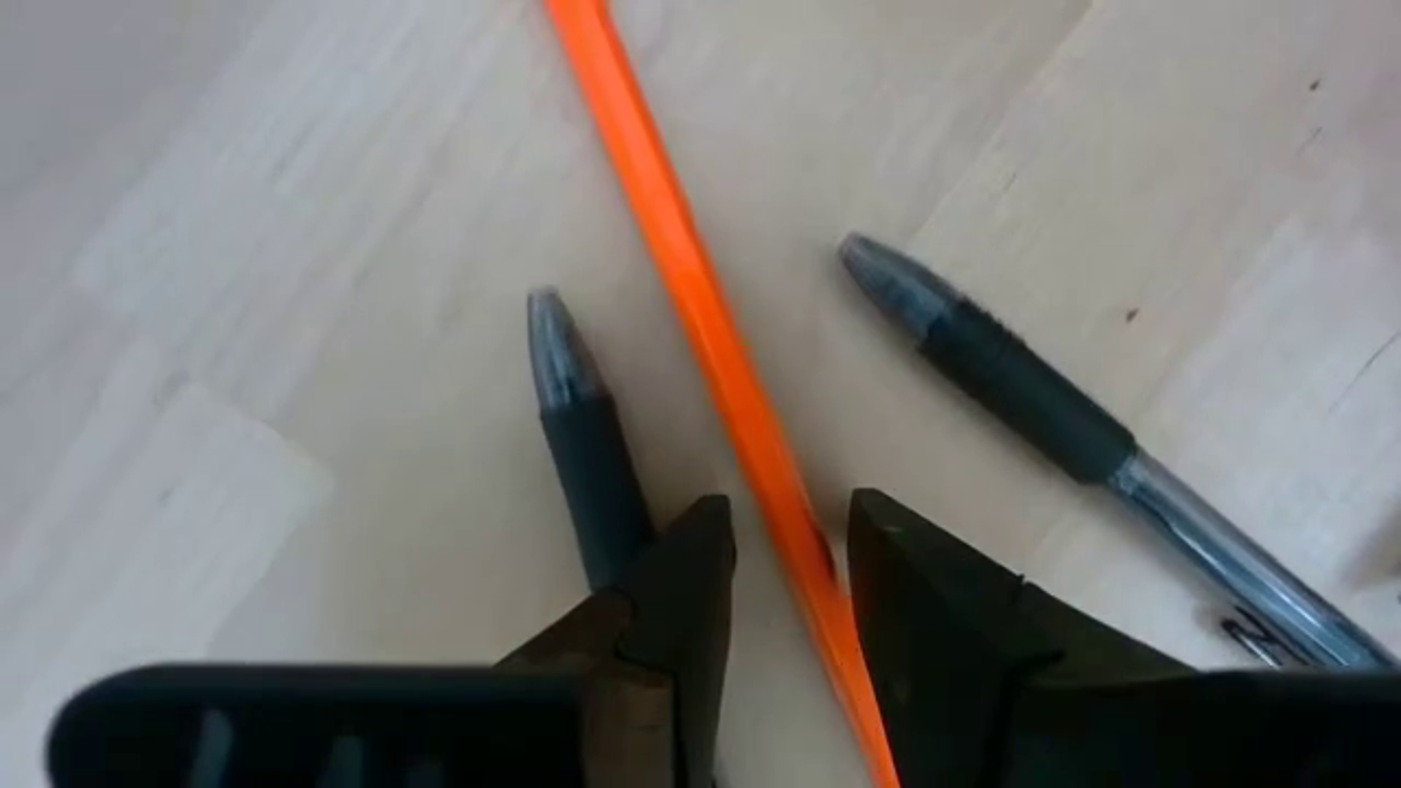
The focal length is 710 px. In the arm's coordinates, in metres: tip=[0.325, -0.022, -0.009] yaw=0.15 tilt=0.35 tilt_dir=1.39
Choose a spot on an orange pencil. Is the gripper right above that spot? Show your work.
Orange pencil: pixel (697, 305)
Going straight down, the gripper lands at: (772, 524)
Offset right in the picture ≈ -0.012 m
Offset up in the picture ≈ 0.033 m
Picture right, in the arm's axes = (cos(yaw), sin(yaw)) = (cos(0.15), sin(0.15)) = (0.989, 0.149)
Picture up, in the arm's axes = (-sin(yaw), cos(yaw)) = (-0.149, 0.989)
Move = offset right · picture right + offset up · picture up = -0.012 · (0.989, 0.149) + 0.033 · (-0.149, 0.989) = (-0.017, 0.031) m
New position = tip + move = (0.325, -0.022) + (-0.017, 0.031) = (0.308, 0.009) m
Distance to move = √((-0.017)² + 0.031²) = 0.035 m
Lined up (within 0.02 m)? 0.035 ≥ 0.02, so no
